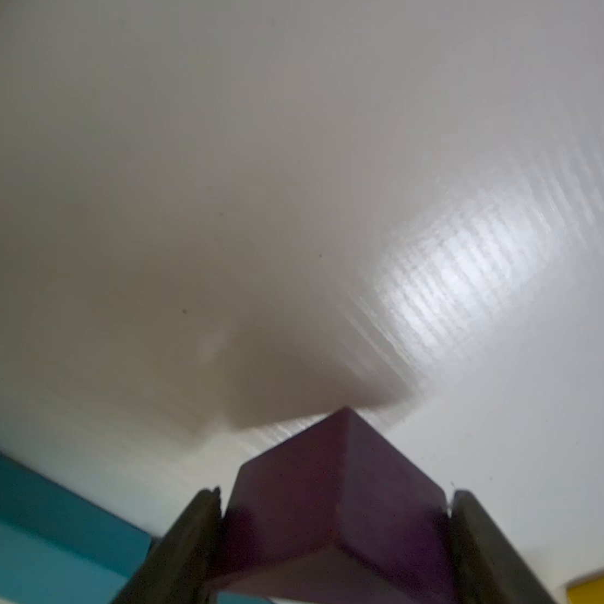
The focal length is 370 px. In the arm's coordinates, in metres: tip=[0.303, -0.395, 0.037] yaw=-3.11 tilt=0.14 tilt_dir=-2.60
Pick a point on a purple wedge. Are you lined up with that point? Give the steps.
Purple wedge: at (339, 504)
Spot straight below the gripper: (335, 509)
Offset right in the image: about -0.002 m
Offset up in the image: about 0.026 m
Image right, in the arm's axes = (cos(yaw), sin(yaw)) = (cos(-3.11), sin(-3.11)) = (-1.000, -0.032)
Image up, in the arm's axes = (-sin(yaw), cos(yaw)) = (0.032, -1.000)
Move = offset right * image right + offset up * image up = -0.002 * (-1.000, -0.032) + 0.026 * (0.032, -1.000) = (0.003, -0.026) m
Target = tip + move = (0.303, -0.395) + (0.003, -0.026) = (0.306, -0.421) m
Length of the move = sqrt(0.003^2 + (-0.026)^2) = 0.026 m
Lined up (within 0.02 m)? 0.026 >= 0.02, so no
